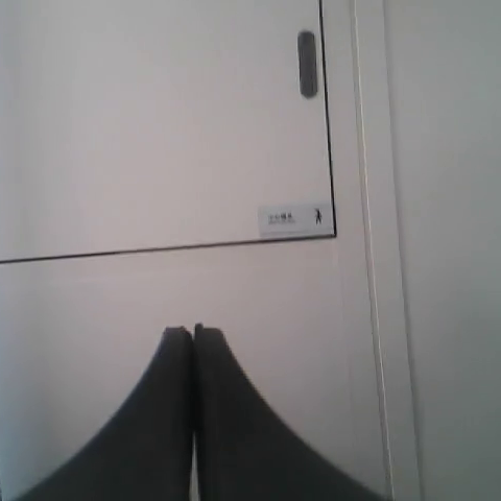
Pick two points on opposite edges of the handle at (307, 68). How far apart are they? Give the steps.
Actual size ≈ 10.0 cm
Edge pixels: (306, 31), (309, 97)
Size in the image = sqrt((309 - 306)^2 + (97 - 31)^2) = 66 px
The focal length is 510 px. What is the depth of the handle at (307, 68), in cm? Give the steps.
Distance = focal length * actual size / size in the image = 510 * 10.0 / 66 = 77.3 cm
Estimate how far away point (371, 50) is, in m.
0.782
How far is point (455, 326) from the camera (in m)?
0.790
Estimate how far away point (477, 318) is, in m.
0.786
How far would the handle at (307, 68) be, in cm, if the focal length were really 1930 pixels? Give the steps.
Distance = focal length * actual size / size in the image = 1930 * 10.0 / 66 = 292.4 cm
